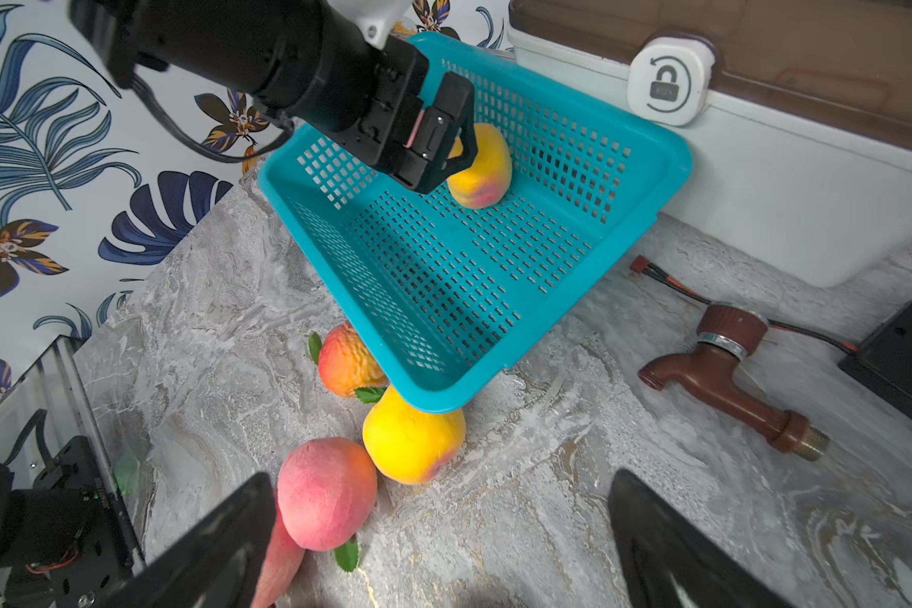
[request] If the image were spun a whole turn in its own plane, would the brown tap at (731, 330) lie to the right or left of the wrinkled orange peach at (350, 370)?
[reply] right
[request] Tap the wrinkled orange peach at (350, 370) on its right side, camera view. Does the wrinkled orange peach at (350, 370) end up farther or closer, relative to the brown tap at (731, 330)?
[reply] farther
